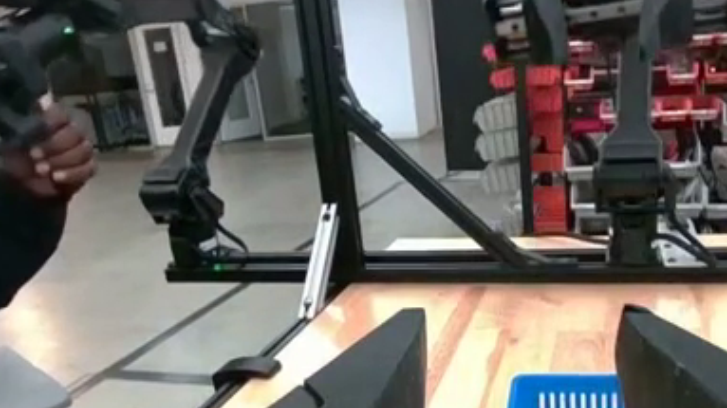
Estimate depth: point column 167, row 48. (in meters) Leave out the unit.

5.205

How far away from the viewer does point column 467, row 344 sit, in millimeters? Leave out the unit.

579

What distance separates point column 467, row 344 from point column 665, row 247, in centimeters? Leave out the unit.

29.3

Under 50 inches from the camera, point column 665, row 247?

yep

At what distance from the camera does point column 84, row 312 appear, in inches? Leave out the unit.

131.1

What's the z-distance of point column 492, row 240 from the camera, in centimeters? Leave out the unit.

72.0

